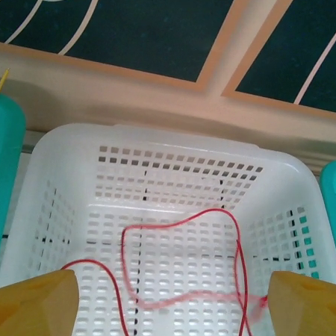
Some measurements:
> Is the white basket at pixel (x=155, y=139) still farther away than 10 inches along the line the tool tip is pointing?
No.
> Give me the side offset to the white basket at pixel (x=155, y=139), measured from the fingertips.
0.014 meters left.
